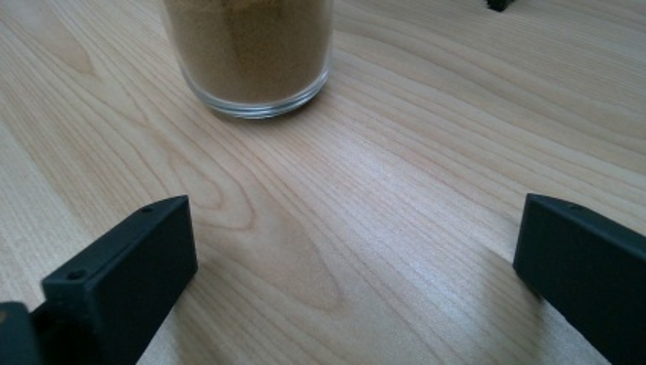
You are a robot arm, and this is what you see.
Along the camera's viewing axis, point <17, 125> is 0.118 m out.
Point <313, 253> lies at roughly 0.090 m from the camera.
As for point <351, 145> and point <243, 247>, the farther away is point <351, 145>.
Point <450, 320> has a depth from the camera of 0.081 m.
